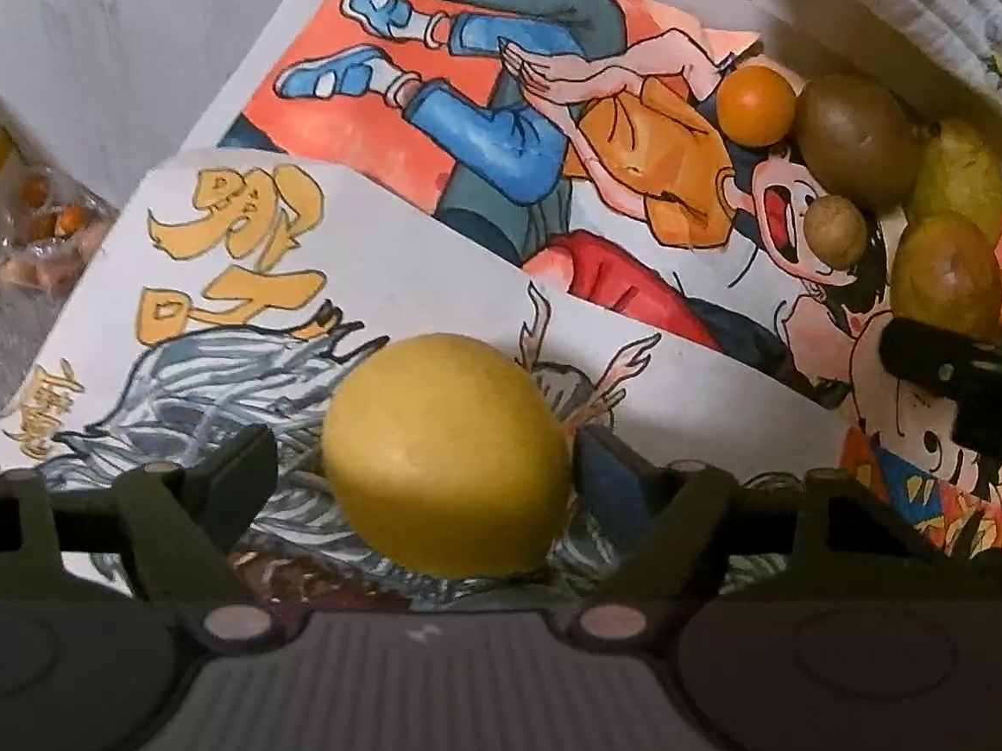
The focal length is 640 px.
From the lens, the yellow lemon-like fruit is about 128 millimeters away.
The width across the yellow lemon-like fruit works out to 57 millimeters.
